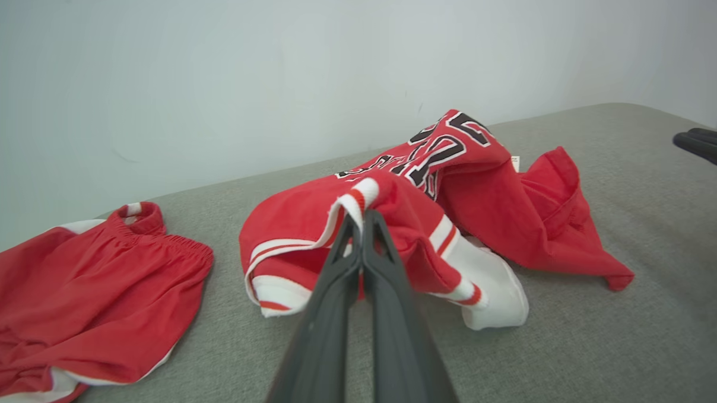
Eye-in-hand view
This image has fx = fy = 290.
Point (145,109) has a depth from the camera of 45 cm.
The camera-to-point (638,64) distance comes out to 71 cm.
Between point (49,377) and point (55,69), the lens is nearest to point (49,377).
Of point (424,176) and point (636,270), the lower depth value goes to point (424,176).
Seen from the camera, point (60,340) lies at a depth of 19 cm.
